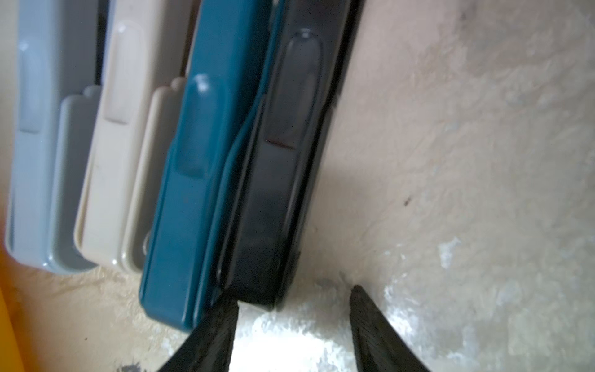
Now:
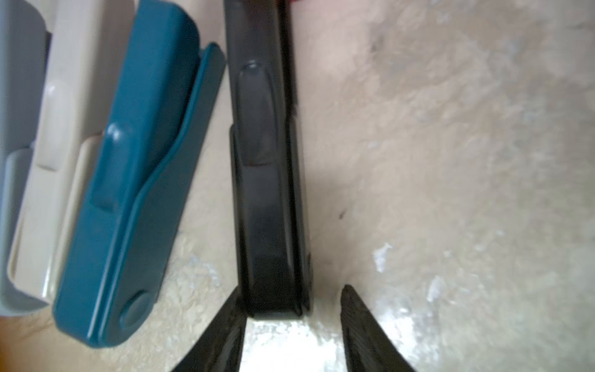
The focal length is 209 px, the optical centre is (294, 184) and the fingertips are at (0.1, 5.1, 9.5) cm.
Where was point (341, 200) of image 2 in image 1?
[409, 185]
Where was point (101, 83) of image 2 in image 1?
[173, 28]
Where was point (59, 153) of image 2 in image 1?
[129, 104]
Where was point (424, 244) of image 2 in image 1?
[499, 243]
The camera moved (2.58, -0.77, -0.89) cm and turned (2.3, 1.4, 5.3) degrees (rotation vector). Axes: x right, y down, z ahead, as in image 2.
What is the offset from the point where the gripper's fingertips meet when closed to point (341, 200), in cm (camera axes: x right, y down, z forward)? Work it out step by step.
In image 1: (409, 185)
Lens distortion: small
With the camera's turn undone = (409, 185) rotated by (-2.3, -1.4, -5.3) degrees = (402, 183)
Disparity in x = 402 - 341 = 61 px
Pixels from centre = 402 - 294 = 108 px
Depth = (focal length * move right - pixels from centre * move ahead) / disparity = (209 * 2.58 - 108 * (-0.89)) / 61 = (539.22 - (-96.12)) / 61 = 635.34 / 61 = 10.4 cm
Right of the camera = (x - centre x) * depth / focal length = (341 - 294) * 10.4 / 209 = 2.3 cm
Down from the camera = (y - centre y) * depth / focal length = (200 - 184) * 10.4 / 209 = 0.8 cm
Offset = (right, down, depth) - fingertips = (2.3, 0.8, 10.4) - (0.1, 5.1, 9.5) = (2.2, -4.3, 0.9) cm
Between the fingers? no
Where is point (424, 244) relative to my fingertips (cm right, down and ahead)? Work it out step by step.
In image 1: (499, 243)
Lens distortion: small
With the camera's turn undone = (499, 243) rotated by (-2.3, -1.4, -5.3) degrees = (496, 232)
Disparity in x = 496 - 424 = 72 px
Pixels from centre = 496 - 294 = 202 px
Depth = (focal length * move right - pixels from centre * move ahead) / disparity = (209 * 2.58 - 202 * (-0.89)) / 72 = (539.22 - (-179.78)) / 72 = 719 / 72 = 10.0 cm
Right of the camera: about 6.2 cm
Down from the camera: about 2.7 cm
Offset = (right, down, depth) - fingertips = (6.2, 2.7, 10.0) - (0.1, 5.1, 9.5) = (6.1, -2.4, 0.5) cm
Between the fingers? no
